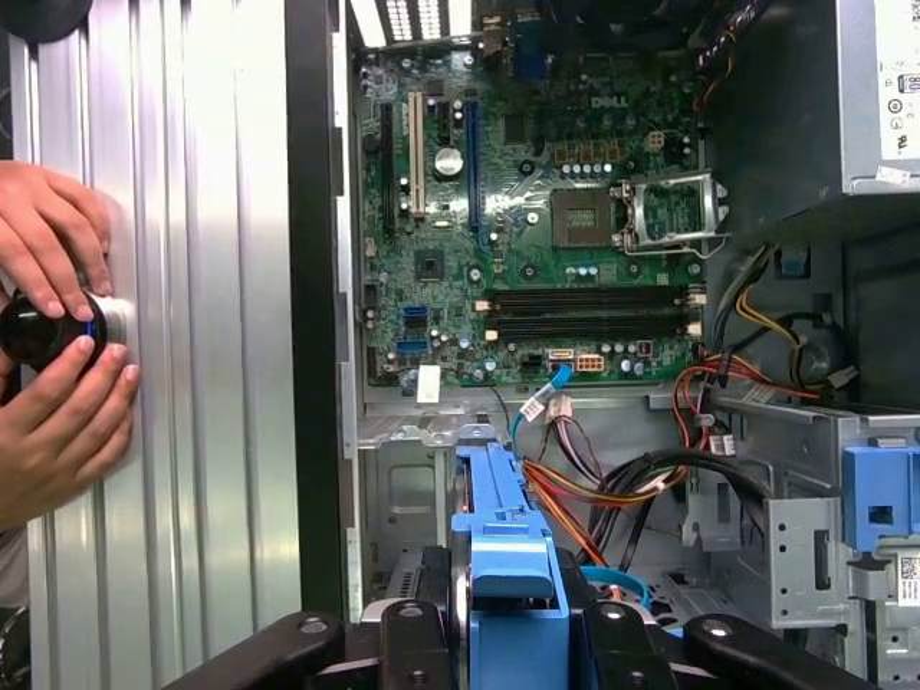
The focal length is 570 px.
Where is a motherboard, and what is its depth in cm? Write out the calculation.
Location: (525, 209)
Edge pixels: (531, 48), (540, 379)
Span in the image = √((540 − 531)² + (379 − 48)²) = 331 px
Real span ≈ 23.0 cm
Depth = focal length × real span / span in the image = 570 × 23.0 / 331 = 39.6 cm
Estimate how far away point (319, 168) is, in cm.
25.4
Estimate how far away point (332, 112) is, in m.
0.26
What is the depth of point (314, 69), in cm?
25.4
